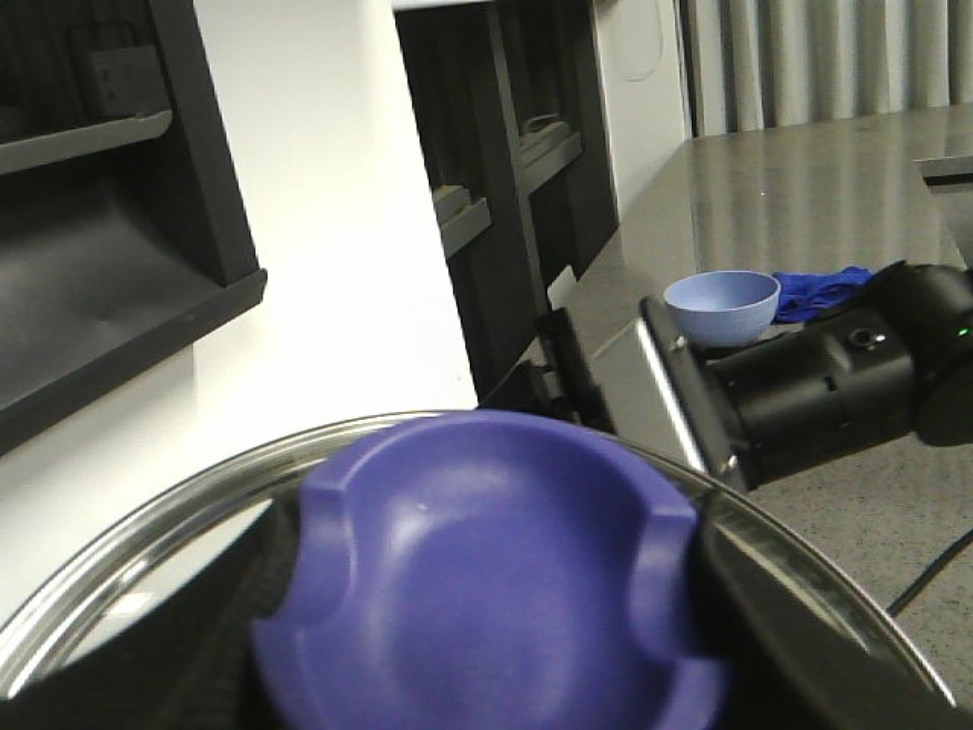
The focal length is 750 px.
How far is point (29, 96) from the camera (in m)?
0.404
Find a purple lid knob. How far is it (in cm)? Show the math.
Pixel: (488, 581)
Edges: (295, 571), (683, 571)
Size in the image = 683 − 295 = 388 px
Real size ≈ 4.8 cm
Distance = focal length × real size / size in the image = 750 × 4.8 / 388 = 9.3 cm
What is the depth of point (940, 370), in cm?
29.9
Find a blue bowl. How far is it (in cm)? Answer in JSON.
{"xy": [721, 307], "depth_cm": 106.5}
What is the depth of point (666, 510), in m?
0.100
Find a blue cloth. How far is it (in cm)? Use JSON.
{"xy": [806, 292], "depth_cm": 108.9}
